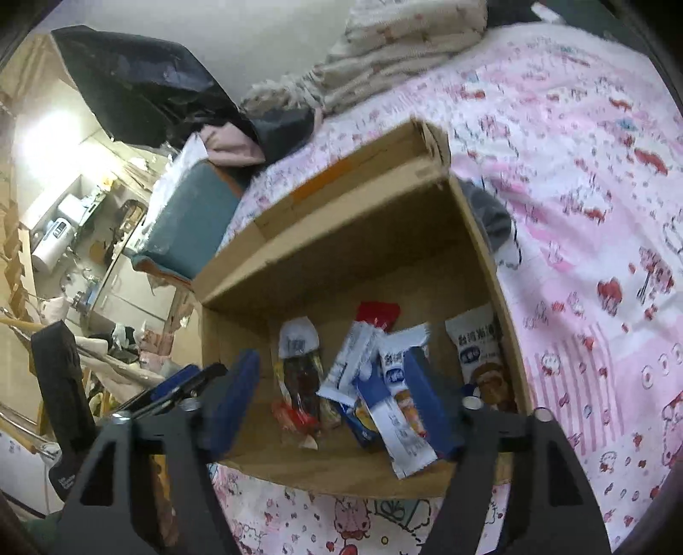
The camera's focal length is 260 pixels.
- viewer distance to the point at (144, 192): 233.9 cm.
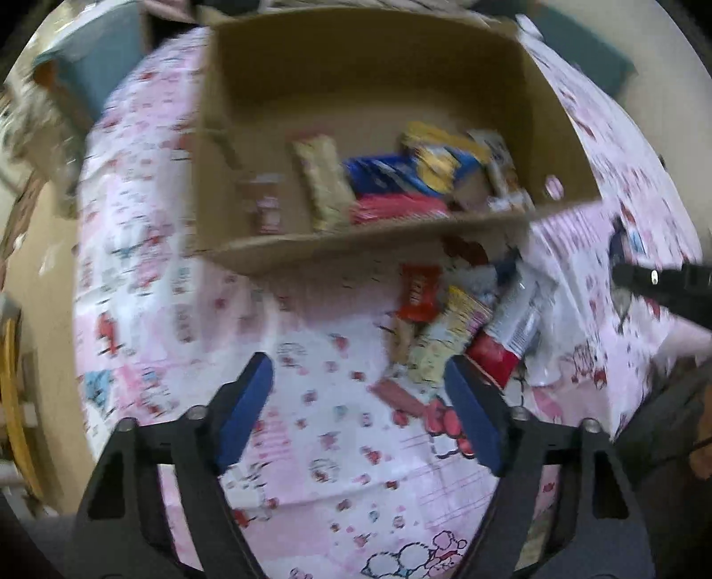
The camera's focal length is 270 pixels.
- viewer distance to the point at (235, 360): 17.2 cm.
